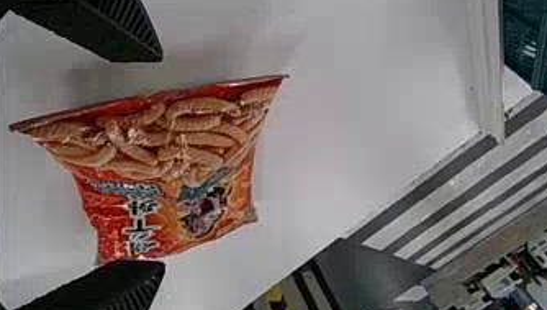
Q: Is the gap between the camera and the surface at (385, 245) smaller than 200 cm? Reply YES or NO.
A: NO
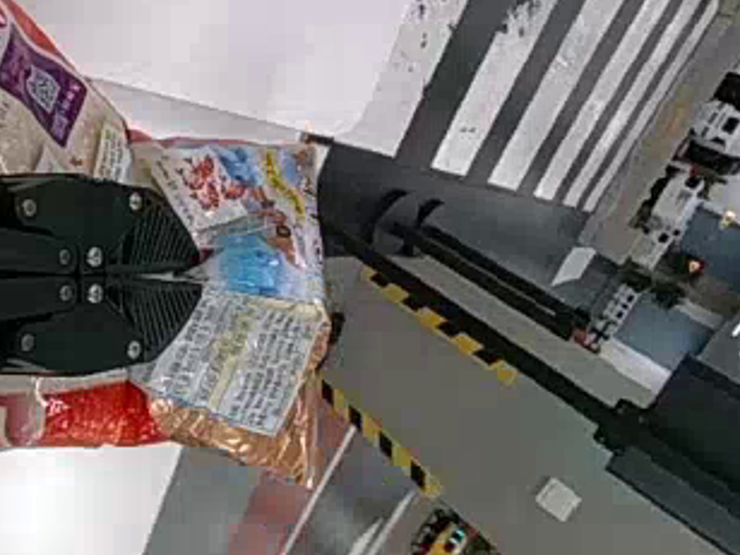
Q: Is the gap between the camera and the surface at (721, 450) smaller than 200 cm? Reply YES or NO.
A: YES
